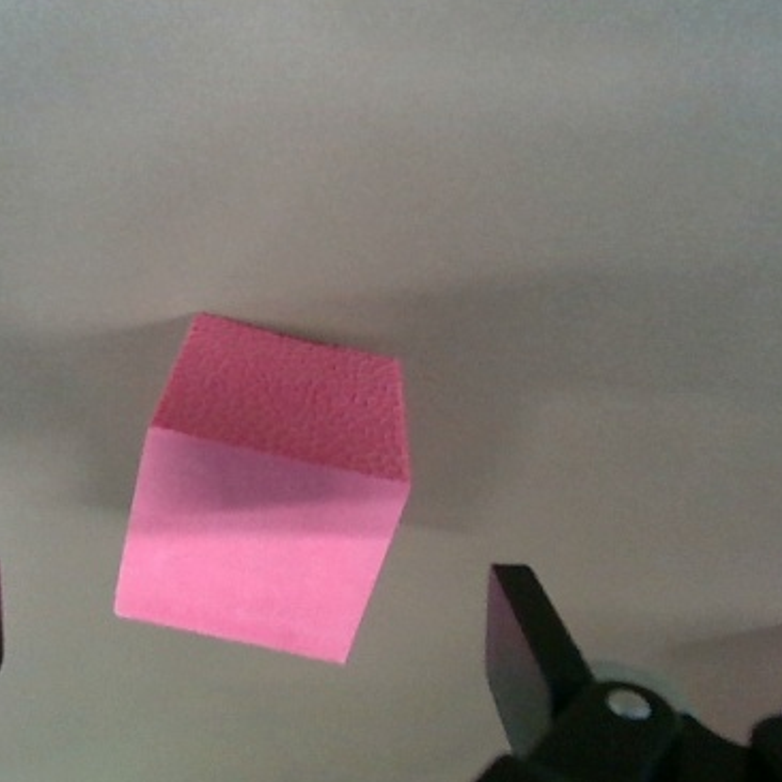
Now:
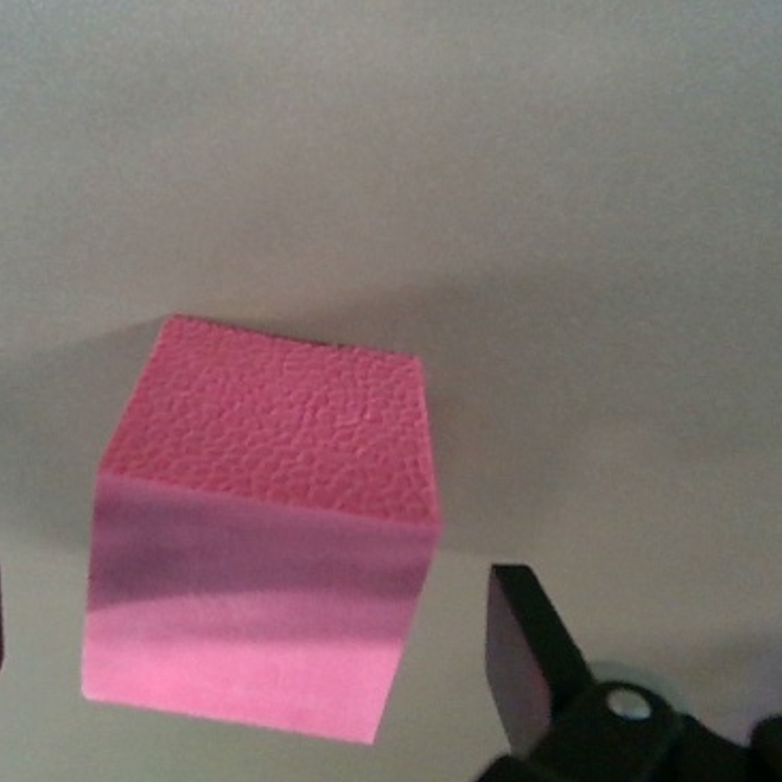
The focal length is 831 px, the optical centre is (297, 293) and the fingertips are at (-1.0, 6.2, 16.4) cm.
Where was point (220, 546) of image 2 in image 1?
[238, 492]
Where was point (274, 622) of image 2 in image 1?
[274, 558]
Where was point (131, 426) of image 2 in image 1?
[173, 394]
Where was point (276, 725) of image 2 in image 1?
[269, 644]
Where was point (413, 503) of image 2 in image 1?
[390, 466]
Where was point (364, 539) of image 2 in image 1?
[350, 492]
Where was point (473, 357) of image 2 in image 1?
[442, 361]
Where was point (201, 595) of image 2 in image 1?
[219, 532]
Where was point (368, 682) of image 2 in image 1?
[344, 611]
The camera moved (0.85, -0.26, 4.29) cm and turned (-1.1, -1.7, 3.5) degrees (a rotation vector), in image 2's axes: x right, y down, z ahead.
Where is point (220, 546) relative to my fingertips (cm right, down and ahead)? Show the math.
In image 1: (238, 492)
Lens distortion: small
Corrected for the turn = (238, 492) rotated by (1.1, 1.7, -3.5) degrees = (275, 477)
Shift in y = 477 - 546 = -69 px
Pixels from centre = 477 - 293 = 184 px
Depth = (focal length · move down - pixels from centre · move ahead) / shift = (831 · (-0.26) - 184 · 4.29) / (-69) = (-216.06 - 789.36) / (-69) = -1005.42 / (-69) = 14.6 cm
Right of the camera = (x - centre x) · depth / focal length = (220 - 297) · 14.6 / 831 = -1.4 cm
Down from the camera = (y - centre y) · depth / focal length = (546 - 293) · 14.6 / 831 = 4.4 cm
From the fingertips = (right, down, depth) - fingertips = (-1.4, 4.4, 14.6) - (-1.0, 6.2, 16.4) = (-0.4, -1.8, -1.8) cm
Is that point where the fingertips would close? no
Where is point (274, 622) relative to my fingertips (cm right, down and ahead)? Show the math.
In image 1: (274, 558)
Lens distortion: small
Corrected for the turn = (274, 558) rotated by (1.1, 1.7, -3.5) degrees = (314, 541)
Shift in y = 541 - 622 = -81 px
Pixels from centre = 541 - 293 = 248 px
Depth = (focal length · move down - pixels from centre · move ahead) / shift = (831 · (-0.26) - 248 · 4.29) / (-81) = (-216.06 - 1063.92) / (-81) = -1279.98 / (-81) = 15.8 cm
Right of the camera = (x - centre x) · depth / focal length = (274 - 297) · 15.8 / 831 = -0.4 cm
Down from the camera = (y - centre y) · depth / focal length = (622 - 293) · 15.8 / 831 = 6.3 cm
From the fingertips = (right, down, depth) - fingertips = (-0.4, 6.3, 15.8) - (-1.0, 6.2, 16.4) = (0.6, 0.1, -0.6) cm
Is that point where the fingertips would close? yes
